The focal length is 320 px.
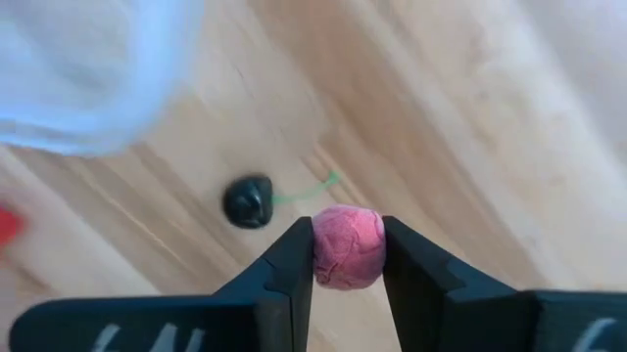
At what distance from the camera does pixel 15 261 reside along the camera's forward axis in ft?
0.56

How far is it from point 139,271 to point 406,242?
0.15 m

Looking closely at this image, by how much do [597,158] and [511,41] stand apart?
0.07 meters

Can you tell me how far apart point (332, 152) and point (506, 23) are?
0.10 meters

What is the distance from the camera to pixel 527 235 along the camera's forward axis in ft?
0.54

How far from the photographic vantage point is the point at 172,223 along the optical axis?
0.542ft

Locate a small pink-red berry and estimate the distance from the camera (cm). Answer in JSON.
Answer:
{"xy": [348, 247], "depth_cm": 9.0}

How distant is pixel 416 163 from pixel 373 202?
0.03m

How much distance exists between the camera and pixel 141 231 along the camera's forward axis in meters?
0.17

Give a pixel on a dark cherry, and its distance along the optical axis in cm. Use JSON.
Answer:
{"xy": [248, 201], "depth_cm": 14.7}

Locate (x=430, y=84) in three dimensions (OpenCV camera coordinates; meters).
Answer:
(0.054, -0.044, 0.149)

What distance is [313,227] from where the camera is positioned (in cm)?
9.5

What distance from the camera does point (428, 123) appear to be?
0.501 feet

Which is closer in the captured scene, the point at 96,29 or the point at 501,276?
the point at 96,29

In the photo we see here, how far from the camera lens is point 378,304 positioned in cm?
17.8

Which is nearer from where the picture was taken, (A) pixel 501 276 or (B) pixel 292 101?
(B) pixel 292 101

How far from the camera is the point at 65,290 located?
0.17m

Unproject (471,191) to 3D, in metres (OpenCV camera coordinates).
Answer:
(0.079, 0.007, 0.161)

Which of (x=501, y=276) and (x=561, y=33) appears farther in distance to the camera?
(x=501, y=276)
